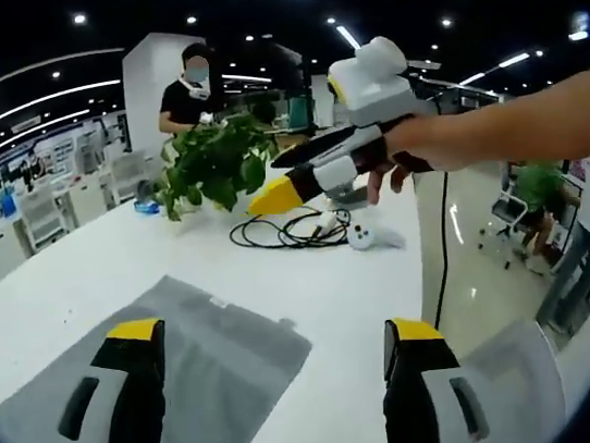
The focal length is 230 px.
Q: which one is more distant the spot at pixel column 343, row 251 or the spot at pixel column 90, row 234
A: The spot at pixel column 90, row 234 is more distant.
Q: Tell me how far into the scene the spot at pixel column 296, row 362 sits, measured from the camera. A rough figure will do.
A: Roughly 27 cm from the viewpoint.
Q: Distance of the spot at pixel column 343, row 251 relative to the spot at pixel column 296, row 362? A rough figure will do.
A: Straight line: 28 cm.
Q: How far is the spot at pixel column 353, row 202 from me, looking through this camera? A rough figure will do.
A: Its depth is about 65 cm.
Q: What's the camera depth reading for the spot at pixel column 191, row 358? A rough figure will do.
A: Estimated at 27 cm.
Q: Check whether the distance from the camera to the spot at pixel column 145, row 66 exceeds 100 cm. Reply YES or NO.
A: YES
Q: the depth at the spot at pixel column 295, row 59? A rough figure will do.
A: 160 cm.
